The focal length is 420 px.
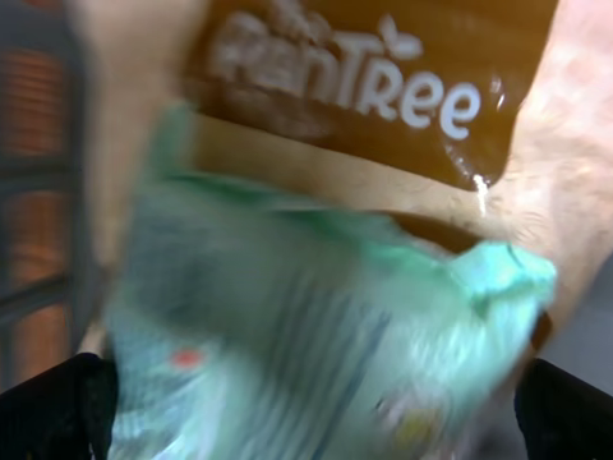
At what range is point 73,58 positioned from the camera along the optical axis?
0.359 feet

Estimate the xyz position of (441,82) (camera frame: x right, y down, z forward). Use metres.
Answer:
(0.025, -0.028, 0.077)

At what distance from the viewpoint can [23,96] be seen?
101 mm

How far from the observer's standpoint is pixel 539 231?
81 millimetres

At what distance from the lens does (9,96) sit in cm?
9.9

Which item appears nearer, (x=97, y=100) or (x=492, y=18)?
(x=492, y=18)

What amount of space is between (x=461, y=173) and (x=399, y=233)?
0.016 meters

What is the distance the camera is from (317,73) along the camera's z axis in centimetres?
8.1

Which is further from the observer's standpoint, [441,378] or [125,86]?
[125,86]

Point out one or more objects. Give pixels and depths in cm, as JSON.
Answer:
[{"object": "blurred pale green packet", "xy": [321, 334], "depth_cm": 7.4}, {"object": "brown package", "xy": [372, 90], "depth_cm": 7.9}]

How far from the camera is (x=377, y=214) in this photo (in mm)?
82

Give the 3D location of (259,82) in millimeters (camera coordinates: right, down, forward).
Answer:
(-9, -30, 84)

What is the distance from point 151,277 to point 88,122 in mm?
55

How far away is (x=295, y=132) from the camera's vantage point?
8.3 centimetres

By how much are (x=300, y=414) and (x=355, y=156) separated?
0.165 ft

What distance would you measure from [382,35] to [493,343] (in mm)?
59

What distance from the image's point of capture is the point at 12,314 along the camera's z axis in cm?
11.5
